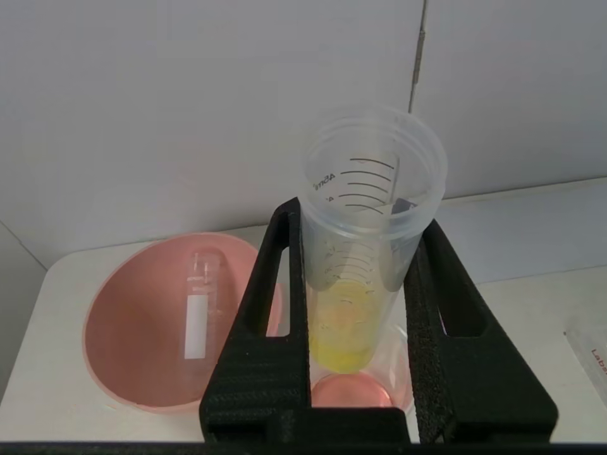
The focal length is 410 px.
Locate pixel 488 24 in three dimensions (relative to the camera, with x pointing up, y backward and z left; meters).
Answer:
(0.162, -0.318, -0.148)

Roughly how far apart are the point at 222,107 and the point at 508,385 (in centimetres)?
32.3

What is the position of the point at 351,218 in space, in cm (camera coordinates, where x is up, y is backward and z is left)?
(0.2, -8.9, -1.1)

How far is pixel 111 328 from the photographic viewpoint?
334 millimetres

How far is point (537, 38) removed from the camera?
33.2 centimetres

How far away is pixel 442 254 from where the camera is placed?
0.099 meters

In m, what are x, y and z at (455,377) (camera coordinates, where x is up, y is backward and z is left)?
(-0.026, -0.069, -0.026)

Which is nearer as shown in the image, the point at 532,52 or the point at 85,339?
the point at 85,339

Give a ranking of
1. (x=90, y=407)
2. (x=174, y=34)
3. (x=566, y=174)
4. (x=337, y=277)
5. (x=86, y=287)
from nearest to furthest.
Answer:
(x=337, y=277)
(x=174, y=34)
(x=90, y=407)
(x=86, y=287)
(x=566, y=174)

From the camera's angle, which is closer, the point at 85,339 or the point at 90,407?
the point at 85,339

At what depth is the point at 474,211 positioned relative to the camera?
1.463 ft

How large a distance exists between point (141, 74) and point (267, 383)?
0.307 m

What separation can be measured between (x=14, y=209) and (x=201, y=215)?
172 millimetres

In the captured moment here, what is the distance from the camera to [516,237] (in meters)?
0.420

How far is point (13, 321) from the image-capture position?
0.511 m

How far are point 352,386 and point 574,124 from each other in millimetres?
345

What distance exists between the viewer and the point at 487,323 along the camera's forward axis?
0.257 ft

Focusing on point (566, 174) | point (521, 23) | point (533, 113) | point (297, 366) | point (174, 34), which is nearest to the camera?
point (297, 366)

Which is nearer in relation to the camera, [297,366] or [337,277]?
[297,366]

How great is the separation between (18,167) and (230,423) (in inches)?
15.12

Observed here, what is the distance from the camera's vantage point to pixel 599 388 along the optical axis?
0.318 metres

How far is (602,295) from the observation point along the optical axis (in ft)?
1.223

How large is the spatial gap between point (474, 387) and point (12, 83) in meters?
0.365
